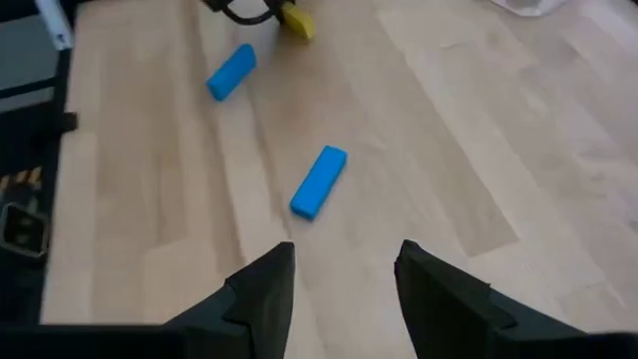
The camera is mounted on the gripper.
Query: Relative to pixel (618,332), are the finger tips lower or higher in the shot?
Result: higher
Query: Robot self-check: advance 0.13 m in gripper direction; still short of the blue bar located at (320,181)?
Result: yes
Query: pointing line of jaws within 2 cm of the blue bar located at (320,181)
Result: no
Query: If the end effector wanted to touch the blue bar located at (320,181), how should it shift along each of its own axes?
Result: 0.007 m left, 0.048 m down and 0.218 m forward
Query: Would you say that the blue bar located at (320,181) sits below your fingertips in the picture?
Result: no
